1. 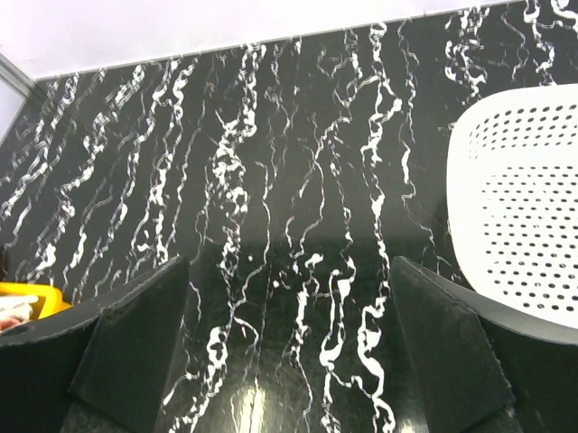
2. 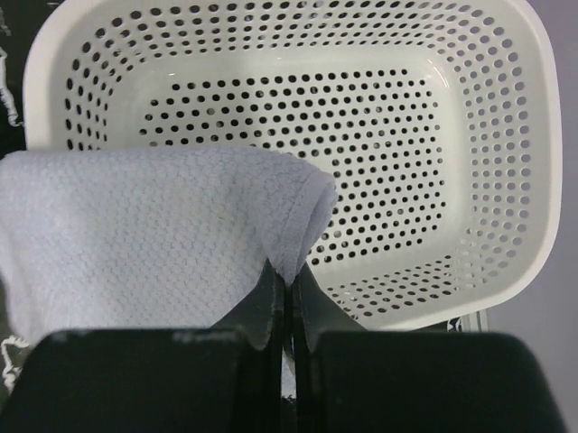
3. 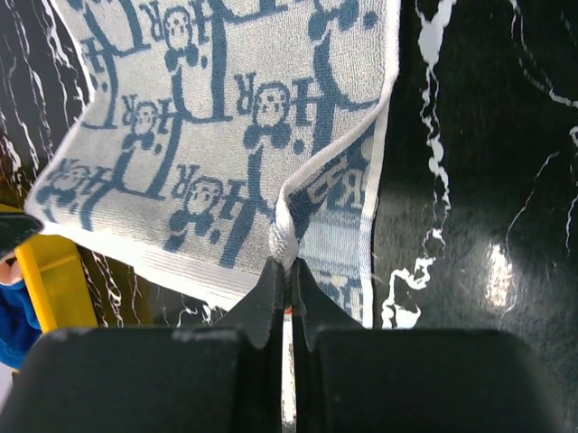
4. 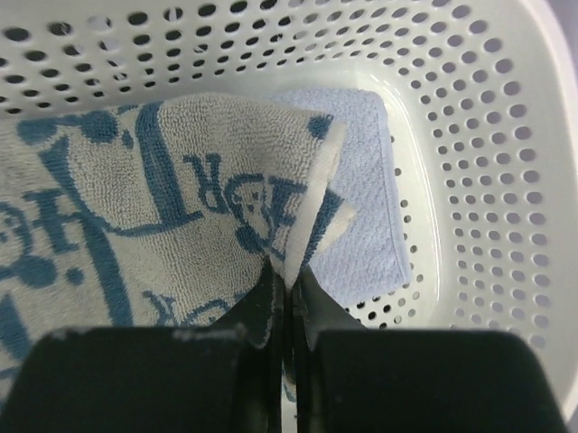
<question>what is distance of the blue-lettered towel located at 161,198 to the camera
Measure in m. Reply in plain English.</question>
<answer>The camera is 0.151 m from the blue-lettered towel located at 161,198.</answer>
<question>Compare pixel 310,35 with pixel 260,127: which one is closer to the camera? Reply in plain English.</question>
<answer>The nearer one is pixel 260,127.</answer>
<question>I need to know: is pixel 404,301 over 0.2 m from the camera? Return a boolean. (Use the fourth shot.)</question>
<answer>True</answer>
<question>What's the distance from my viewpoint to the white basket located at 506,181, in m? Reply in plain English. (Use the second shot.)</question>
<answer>0.308 m or so.</answer>
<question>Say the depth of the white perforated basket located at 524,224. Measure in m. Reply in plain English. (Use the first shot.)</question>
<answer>Depth: 0.376 m.</answer>
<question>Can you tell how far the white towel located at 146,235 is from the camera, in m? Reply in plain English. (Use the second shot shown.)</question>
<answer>I'd estimate 0.162 m.</answer>
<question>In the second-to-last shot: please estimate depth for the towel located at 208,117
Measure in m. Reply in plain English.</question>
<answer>About 0.226 m.</answer>
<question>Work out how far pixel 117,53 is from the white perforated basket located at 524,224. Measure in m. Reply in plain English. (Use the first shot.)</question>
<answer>Roughly 0.747 m in a straight line.</answer>
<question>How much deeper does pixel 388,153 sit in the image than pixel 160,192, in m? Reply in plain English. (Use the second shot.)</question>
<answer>Looks like 0.167 m.</answer>
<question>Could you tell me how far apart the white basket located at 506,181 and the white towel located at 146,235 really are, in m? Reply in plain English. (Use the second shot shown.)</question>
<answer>~0.297 m</answer>
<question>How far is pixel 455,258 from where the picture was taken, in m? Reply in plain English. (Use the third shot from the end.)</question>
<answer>Somewhere near 0.319 m.</answer>
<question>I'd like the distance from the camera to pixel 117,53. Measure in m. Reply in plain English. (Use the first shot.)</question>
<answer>I'd say 0.685 m.</answer>
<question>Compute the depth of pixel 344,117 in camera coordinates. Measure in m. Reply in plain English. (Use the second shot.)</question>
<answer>0.310 m from the camera.</answer>
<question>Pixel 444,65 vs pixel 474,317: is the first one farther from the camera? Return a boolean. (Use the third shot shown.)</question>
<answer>False</answer>
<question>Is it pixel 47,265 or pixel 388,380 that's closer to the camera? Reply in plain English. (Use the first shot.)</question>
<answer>That would be pixel 388,380.</answer>
